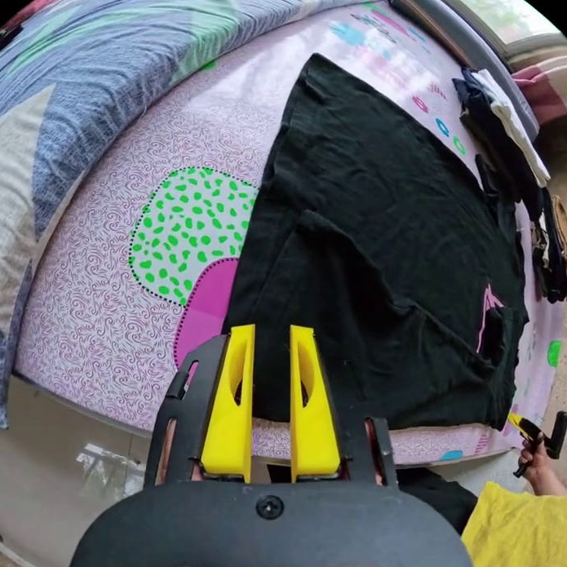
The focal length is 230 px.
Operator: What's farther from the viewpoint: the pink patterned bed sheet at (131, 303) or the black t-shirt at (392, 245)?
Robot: black t-shirt
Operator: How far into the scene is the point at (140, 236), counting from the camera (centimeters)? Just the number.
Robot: 17.5
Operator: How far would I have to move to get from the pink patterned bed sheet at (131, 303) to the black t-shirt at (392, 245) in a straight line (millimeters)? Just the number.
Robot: 284
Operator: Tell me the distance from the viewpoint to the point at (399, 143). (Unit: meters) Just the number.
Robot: 0.298
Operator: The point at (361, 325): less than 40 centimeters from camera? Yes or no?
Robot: yes
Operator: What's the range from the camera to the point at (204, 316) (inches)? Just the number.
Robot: 7.3
